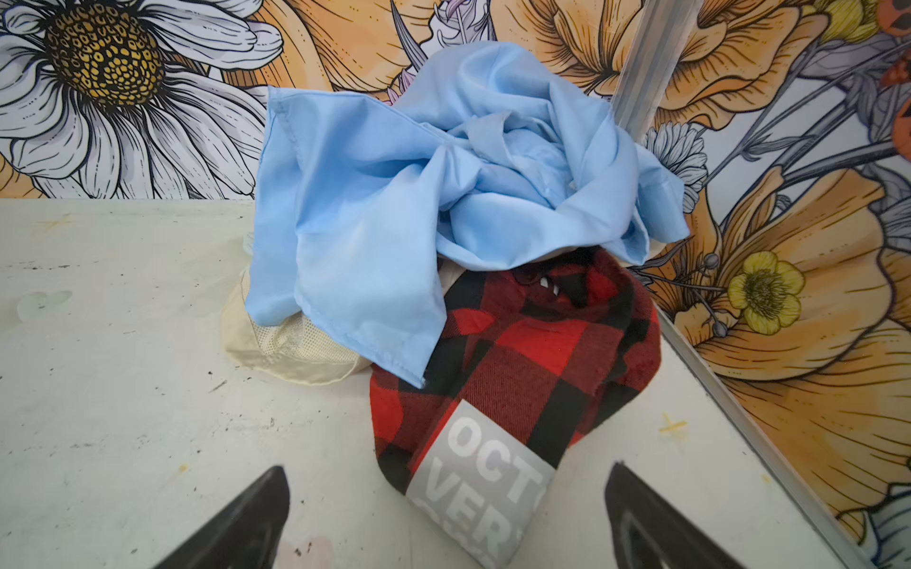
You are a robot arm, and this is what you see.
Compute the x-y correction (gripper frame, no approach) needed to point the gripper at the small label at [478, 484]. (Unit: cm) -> 1.6 right, 4.4 down
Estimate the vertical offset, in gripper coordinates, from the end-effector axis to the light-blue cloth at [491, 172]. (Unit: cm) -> 6.6 up
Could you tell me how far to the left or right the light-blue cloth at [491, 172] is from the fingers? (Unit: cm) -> 2.9 right
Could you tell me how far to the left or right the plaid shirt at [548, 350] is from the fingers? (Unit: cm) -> 5.3 right
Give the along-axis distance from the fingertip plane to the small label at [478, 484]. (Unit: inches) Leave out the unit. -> 1.2
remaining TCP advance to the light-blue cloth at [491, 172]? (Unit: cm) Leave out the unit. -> 13.5
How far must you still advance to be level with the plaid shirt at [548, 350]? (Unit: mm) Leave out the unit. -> 70
